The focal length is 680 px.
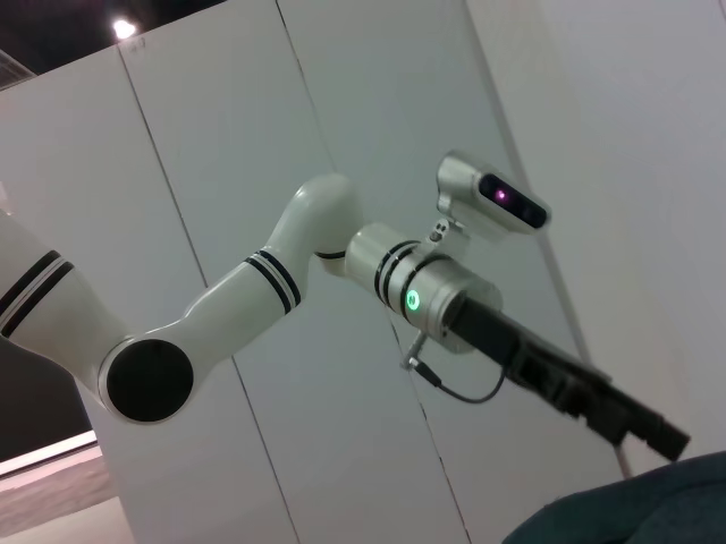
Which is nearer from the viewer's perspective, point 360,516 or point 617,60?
point 617,60

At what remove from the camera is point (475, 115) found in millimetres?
1357

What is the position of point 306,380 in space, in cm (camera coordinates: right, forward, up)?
(-13.8, 148.0, -22.9)

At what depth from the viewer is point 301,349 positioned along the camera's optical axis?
1480 mm

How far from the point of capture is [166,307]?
148.6 centimetres

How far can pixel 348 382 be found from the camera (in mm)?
1464

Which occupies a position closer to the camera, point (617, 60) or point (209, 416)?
point (617, 60)

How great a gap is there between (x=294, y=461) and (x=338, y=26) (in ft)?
3.025

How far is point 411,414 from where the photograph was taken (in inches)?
56.99

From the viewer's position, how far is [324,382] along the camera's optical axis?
147.3 cm

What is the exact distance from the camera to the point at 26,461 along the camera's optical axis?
12.701ft

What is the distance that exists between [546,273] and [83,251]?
0.981m

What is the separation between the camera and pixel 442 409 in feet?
4.720

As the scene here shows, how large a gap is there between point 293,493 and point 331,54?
0.935 meters

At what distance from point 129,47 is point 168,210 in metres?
0.359

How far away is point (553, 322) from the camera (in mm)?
1289

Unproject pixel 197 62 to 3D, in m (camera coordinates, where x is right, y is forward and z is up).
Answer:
(-0.363, 1.455, 0.445)

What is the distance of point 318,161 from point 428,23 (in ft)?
1.147

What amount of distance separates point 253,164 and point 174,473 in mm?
712

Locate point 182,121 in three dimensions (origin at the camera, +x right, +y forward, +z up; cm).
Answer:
(-40.1, 146.9, 32.4)

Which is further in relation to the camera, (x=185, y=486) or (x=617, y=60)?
(x=185, y=486)
